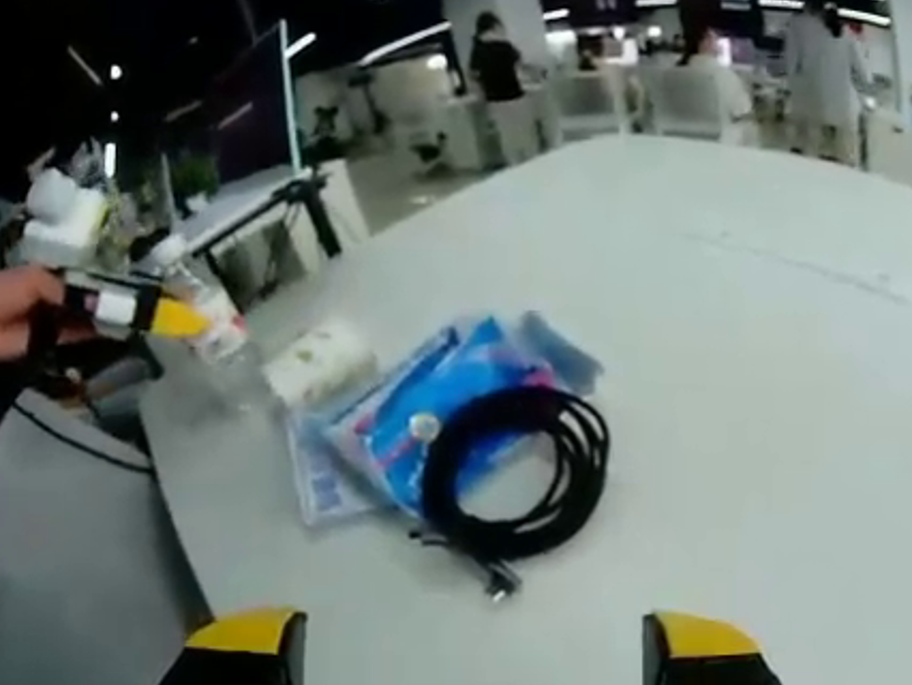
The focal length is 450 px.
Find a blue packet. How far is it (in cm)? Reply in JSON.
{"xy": [399, 420], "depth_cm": 28.0}
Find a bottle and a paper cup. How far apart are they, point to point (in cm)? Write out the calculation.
Bottle: pixel (206, 328), depth ~ 32.8 cm
Paper cup: pixel (311, 367), depth ~ 34.1 cm
Gap across the image ~ 9.8 cm
Depth gap = 34.1 - 32.8 = 1.3 cm
Distance = sqrt(gap across the image**2 + depth gap**2) = sqrt(9.8**2 + 1.3**2) = 9.9 cm
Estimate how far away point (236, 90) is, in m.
0.558
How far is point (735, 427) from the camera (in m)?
0.245
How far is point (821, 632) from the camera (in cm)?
14.0
